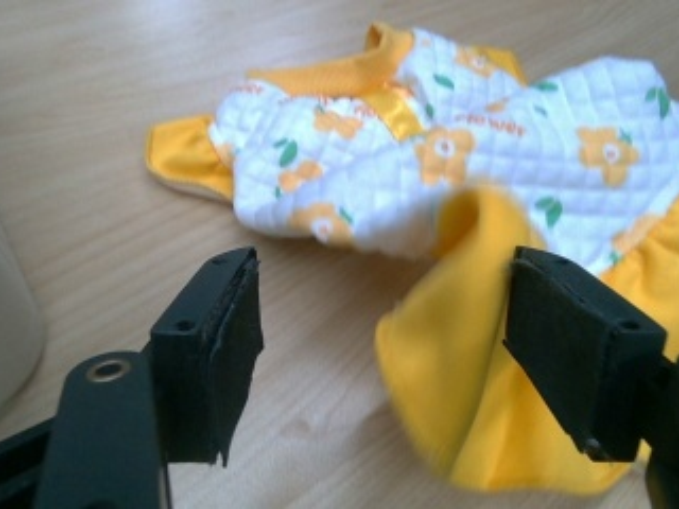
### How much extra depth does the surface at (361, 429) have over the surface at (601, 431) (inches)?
approx. 3.7 inches

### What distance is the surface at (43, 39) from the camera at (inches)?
approx. 12.0 inches

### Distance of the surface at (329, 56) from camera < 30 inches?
yes

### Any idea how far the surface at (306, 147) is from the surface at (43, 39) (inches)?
approx. 8.6 inches

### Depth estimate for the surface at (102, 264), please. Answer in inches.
approx. 7.9 inches

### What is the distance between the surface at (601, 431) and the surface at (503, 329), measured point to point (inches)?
approx. 1.4 inches

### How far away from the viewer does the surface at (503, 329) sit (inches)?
approx. 4.2 inches

